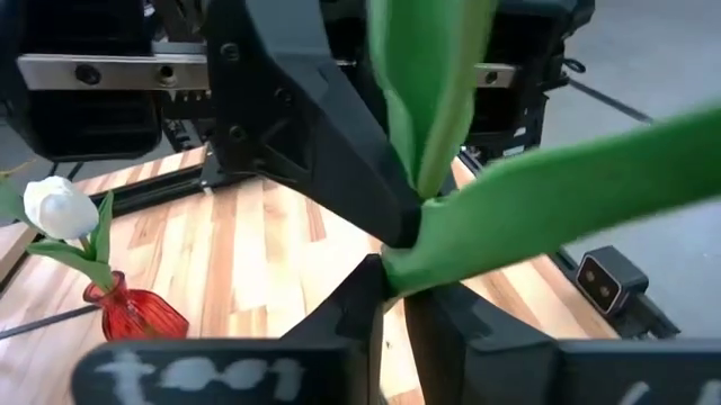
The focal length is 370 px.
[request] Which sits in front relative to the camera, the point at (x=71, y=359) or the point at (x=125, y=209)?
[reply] point at (x=71, y=359)
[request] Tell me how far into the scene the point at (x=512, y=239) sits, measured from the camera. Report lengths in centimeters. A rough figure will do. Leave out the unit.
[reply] 6
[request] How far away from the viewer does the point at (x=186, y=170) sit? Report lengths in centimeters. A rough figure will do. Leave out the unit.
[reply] 70
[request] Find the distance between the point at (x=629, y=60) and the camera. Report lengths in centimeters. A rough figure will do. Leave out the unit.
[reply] 263
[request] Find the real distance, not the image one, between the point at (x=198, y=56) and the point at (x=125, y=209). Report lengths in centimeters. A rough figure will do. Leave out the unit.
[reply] 65
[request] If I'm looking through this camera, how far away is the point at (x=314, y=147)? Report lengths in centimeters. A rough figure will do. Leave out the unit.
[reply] 9
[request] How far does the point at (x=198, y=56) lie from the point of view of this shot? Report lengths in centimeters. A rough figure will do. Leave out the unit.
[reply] 11
